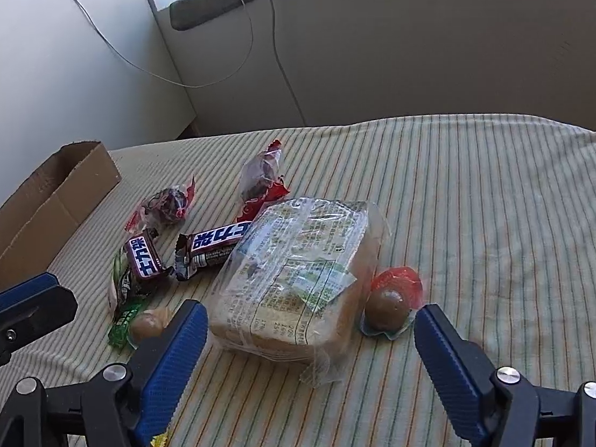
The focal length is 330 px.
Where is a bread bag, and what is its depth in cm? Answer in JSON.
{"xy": [300, 268], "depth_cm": 18.1}
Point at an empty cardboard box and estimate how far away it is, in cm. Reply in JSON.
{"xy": [47, 214], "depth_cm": 30.7}
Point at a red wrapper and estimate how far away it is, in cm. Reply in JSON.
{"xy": [389, 306], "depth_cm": 17.8}
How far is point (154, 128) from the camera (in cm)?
70.4
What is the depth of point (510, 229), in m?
0.21
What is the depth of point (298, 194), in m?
0.29
